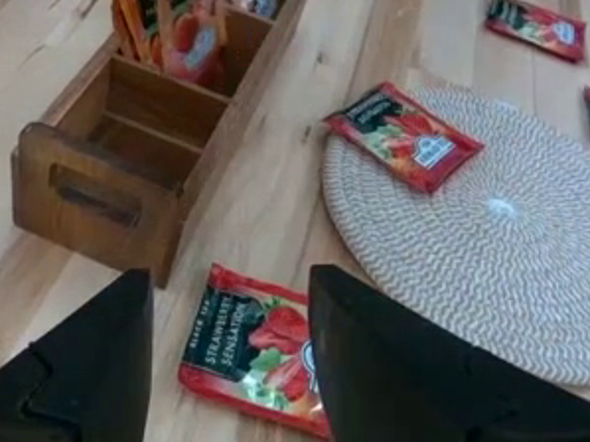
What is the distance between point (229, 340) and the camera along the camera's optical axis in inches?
10.81

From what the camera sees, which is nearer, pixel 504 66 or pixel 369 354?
pixel 369 354

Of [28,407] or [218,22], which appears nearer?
[28,407]

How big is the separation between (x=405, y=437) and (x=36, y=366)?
4.2cm

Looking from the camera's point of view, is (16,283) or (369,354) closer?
(369,354)

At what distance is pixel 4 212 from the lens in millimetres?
284

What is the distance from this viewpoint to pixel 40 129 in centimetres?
23.9

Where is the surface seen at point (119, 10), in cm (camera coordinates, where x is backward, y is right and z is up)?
(-29.2, -8.4, 10.1)

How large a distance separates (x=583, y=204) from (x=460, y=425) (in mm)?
365

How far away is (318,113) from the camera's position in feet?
1.298

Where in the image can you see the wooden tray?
(133, 150)

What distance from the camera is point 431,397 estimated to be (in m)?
0.070

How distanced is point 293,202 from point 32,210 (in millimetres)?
135

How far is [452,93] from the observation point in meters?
0.433

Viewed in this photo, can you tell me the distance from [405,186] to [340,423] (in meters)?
0.279

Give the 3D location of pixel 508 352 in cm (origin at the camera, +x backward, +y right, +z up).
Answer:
(-31.1, 9.3, -5.8)

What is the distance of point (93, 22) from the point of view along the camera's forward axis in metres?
0.390

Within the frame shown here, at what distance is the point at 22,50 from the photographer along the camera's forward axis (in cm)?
35.5
